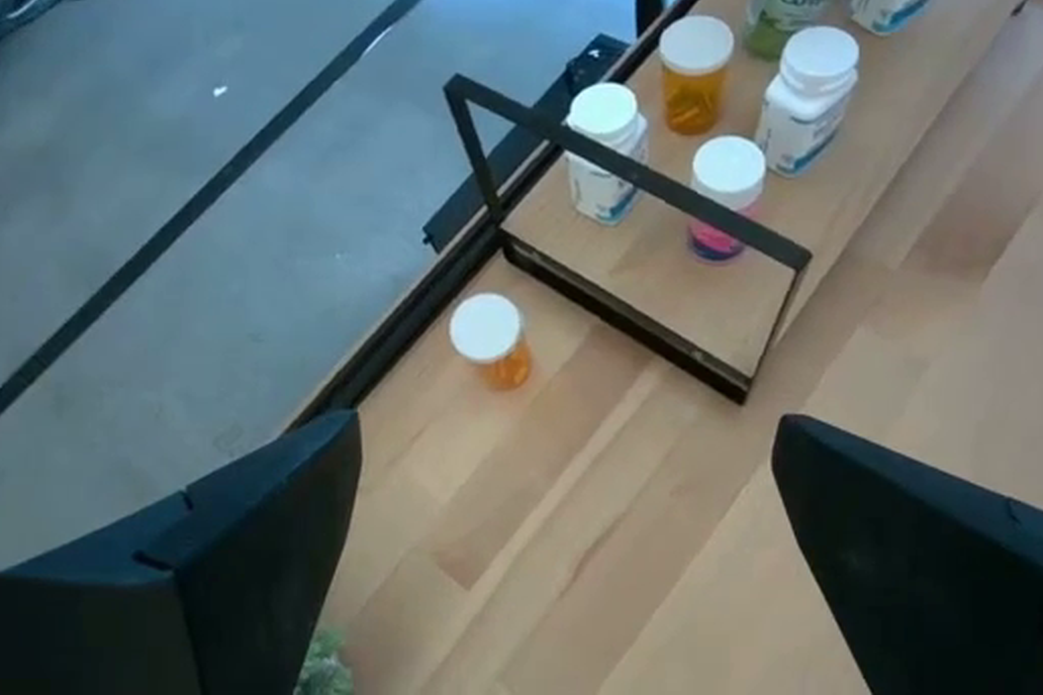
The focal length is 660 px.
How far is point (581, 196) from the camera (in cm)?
43.0
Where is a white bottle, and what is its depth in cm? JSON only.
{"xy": [807, 97], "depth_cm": 37.8}
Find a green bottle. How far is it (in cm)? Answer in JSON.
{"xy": [771, 27], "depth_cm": 45.2}
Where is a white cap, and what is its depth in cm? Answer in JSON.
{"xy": [488, 314], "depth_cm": 40.9}
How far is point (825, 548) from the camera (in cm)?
9.1
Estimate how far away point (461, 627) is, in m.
0.397
